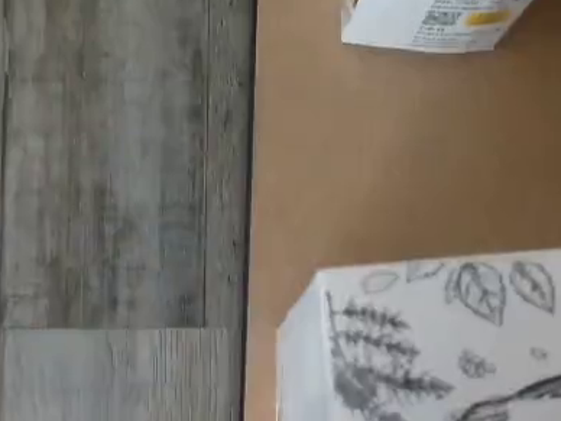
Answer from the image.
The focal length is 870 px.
Pixel (506, 2) or pixel (208, 49), which one's closer?

Pixel (506, 2)

Pixel (32, 332) or the tan shelf board at (425, 174), which one's closer?

The tan shelf board at (425, 174)

Pixel (470, 47) or pixel (554, 271), which one's closer?

Pixel (554, 271)

